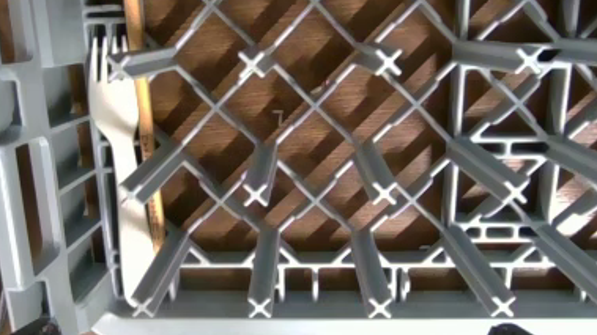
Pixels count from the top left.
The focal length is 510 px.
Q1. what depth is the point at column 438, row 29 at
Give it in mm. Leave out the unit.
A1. 273

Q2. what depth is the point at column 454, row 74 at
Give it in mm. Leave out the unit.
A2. 279

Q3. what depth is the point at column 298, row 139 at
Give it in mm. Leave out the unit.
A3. 302

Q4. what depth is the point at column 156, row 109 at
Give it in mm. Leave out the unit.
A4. 296

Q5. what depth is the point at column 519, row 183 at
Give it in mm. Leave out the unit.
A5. 222

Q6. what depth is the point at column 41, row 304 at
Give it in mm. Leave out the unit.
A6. 244

